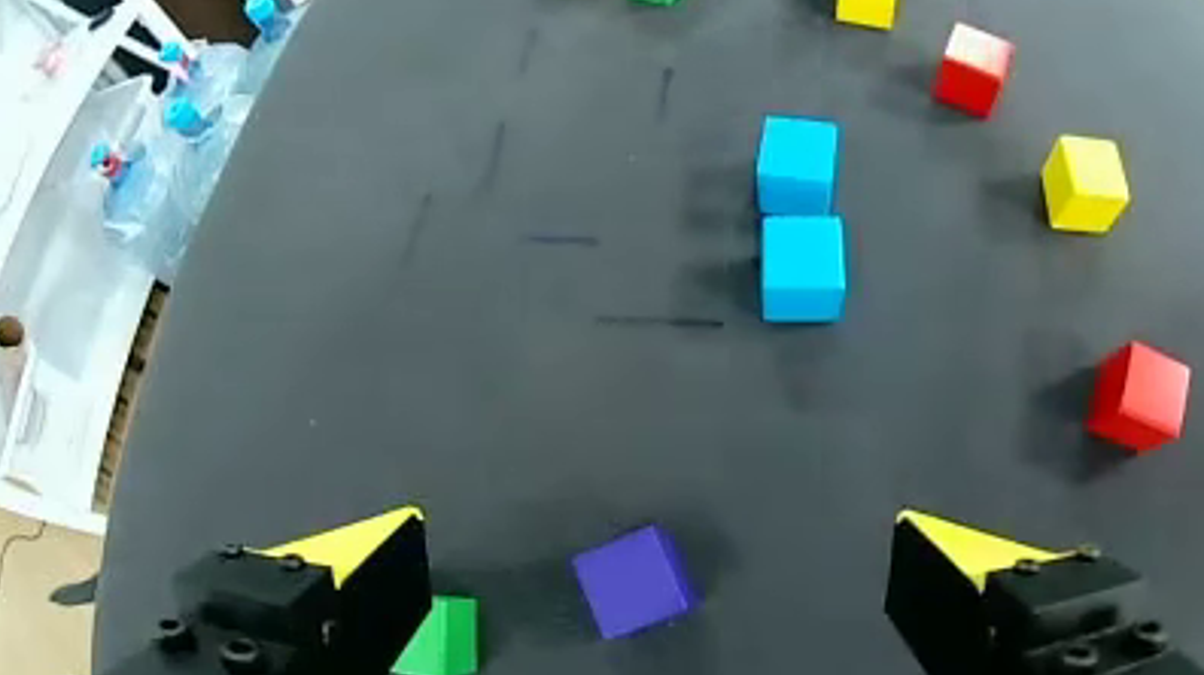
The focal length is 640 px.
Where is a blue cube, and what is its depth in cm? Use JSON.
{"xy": [804, 281], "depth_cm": 22.3}
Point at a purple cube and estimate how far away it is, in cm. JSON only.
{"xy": [636, 585], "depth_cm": 18.8}
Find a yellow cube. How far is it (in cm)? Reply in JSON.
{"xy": [1089, 196], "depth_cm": 21.9}
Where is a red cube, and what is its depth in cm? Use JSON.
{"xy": [1144, 381], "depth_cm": 18.3}
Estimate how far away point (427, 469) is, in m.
0.25
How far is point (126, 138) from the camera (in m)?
1.07
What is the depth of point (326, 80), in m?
0.37
